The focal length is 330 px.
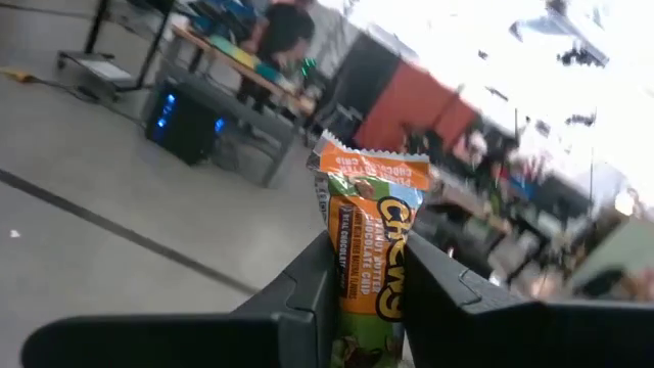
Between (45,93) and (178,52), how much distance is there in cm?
94.1

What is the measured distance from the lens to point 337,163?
0.098m

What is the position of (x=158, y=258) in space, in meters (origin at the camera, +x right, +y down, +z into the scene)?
(-0.880, 0.377, 1.696)

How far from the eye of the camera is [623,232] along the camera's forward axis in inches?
146.43

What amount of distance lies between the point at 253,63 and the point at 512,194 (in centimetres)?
274.0

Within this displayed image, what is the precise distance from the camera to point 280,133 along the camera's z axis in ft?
8.836

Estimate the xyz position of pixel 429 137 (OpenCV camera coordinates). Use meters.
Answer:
(1.124, -0.534, 3.770)

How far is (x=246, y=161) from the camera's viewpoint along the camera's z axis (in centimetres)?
292.8

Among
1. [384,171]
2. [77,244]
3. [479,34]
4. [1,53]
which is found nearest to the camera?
[384,171]

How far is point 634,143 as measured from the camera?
11.730ft

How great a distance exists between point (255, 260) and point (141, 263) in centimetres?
67.4

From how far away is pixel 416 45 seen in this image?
3.651 m

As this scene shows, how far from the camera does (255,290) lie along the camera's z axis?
6.115 feet

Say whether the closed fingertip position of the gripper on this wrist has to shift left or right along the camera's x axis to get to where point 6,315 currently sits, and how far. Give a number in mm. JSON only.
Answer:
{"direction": "left", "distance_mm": 1129}

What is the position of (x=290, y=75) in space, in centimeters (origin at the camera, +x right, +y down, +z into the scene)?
(-31.9, -87.8, 266.6)

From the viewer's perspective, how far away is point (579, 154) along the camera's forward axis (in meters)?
3.635

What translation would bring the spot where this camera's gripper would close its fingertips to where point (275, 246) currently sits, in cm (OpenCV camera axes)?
(-39.7, 41.8, 222.7)

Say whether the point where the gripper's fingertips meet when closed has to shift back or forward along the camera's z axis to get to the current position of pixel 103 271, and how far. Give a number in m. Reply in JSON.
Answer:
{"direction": "forward", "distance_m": 1.357}

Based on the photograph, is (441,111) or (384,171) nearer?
(384,171)

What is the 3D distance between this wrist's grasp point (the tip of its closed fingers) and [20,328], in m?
1.558

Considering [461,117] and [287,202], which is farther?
[461,117]

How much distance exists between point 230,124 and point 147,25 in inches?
77.10

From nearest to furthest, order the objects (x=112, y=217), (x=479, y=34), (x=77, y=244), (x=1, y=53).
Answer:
(x=77, y=244) < (x=112, y=217) < (x=1, y=53) < (x=479, y=34)

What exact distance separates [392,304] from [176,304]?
1.703 meters

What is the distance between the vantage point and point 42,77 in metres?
2.431

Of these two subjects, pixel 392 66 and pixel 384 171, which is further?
pixel 392 66

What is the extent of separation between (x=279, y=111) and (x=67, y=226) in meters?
1.651
